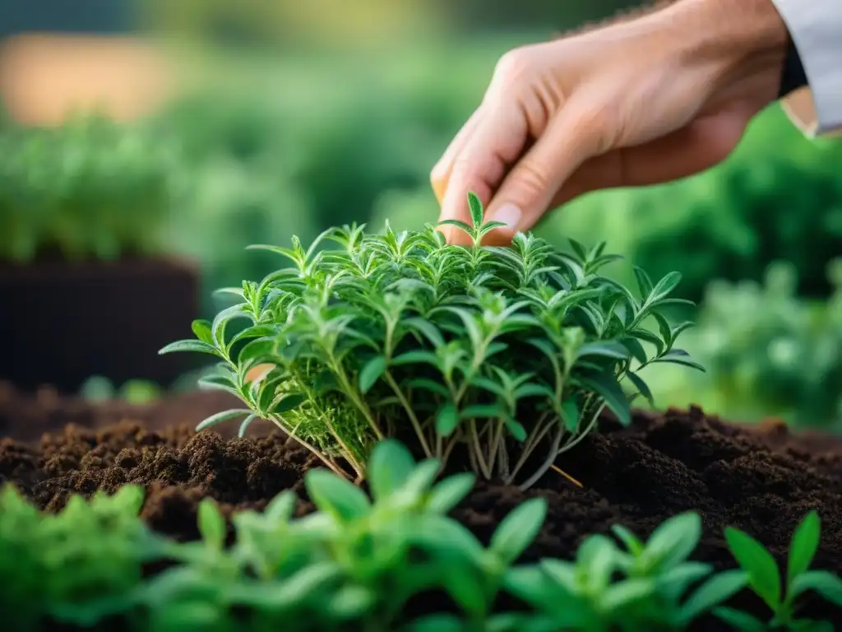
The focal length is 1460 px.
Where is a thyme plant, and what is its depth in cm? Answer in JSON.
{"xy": [439, 346], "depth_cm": 61.7}
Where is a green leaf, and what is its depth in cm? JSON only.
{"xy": [756, 565], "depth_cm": 59.5}
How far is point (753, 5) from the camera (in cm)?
90.2
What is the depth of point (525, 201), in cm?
81.8
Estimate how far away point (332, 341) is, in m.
0.615
